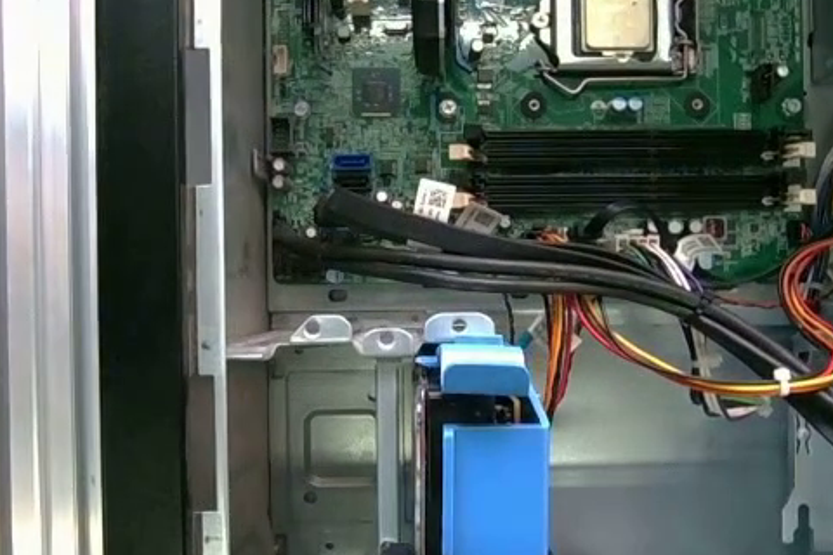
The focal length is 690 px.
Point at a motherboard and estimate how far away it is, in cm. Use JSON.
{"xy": [511, 54], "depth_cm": 30.9}
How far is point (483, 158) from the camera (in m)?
0.301
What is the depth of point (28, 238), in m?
0.324
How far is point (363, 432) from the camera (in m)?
0.322
